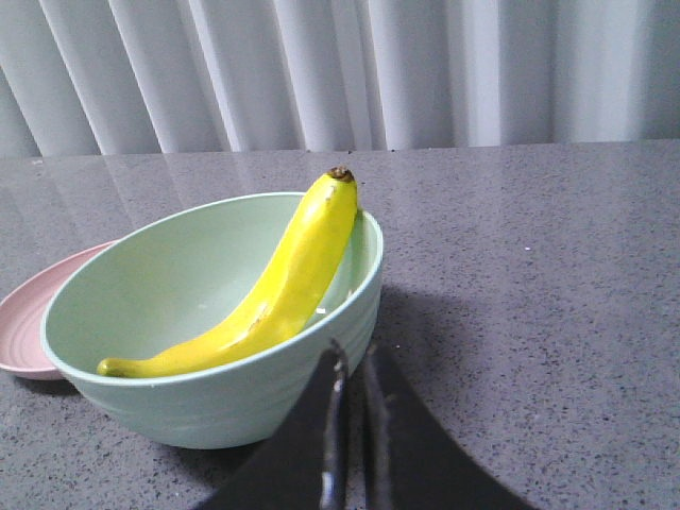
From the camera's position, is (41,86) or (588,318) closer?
(588,318)

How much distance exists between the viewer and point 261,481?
0.067 m

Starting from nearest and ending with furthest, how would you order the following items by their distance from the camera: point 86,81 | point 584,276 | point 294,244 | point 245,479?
point 245,479, point 294,244, point 584,276, point 86,81

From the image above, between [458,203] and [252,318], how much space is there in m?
0.299

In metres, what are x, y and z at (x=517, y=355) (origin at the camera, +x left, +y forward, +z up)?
(-0.112, 0.338, -0.072)

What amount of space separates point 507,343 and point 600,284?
9.8 centimetres

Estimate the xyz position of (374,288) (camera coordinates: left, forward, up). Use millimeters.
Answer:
(-16, 279, -24)

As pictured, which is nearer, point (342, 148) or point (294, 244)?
point (294, 244)

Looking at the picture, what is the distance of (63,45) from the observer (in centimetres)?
81.2

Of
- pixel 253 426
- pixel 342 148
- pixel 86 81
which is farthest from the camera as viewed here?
pixel 86 81

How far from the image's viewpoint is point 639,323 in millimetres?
347

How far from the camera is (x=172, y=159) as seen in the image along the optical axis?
85.8cm

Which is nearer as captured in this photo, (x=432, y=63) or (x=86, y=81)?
(x=432, y=63)

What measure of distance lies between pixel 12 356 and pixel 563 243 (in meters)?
0.461

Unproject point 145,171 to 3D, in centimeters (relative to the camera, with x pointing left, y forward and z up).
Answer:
(31.6, 83.0, 11.5)

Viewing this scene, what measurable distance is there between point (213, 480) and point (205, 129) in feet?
2.085

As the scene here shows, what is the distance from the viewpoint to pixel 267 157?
2.579ft

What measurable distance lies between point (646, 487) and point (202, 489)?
22.5 centimetres

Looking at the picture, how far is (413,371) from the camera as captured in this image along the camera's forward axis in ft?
1.119

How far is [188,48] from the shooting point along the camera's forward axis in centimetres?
76.2

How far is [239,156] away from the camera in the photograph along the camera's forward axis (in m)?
0.814

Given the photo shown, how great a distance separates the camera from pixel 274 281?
12.98 inches

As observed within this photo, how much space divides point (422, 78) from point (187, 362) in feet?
1.681
